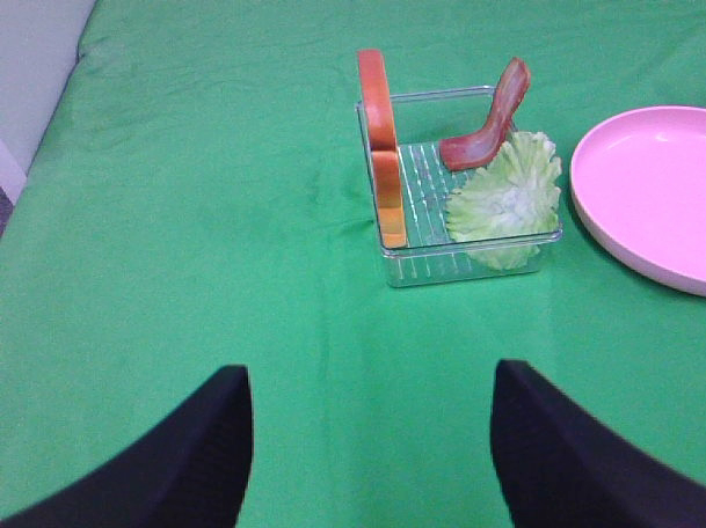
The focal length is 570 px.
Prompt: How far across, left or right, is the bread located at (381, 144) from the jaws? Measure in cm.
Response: right 1.3 centimeters

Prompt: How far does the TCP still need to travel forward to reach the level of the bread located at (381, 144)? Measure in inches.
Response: 11.1 inches

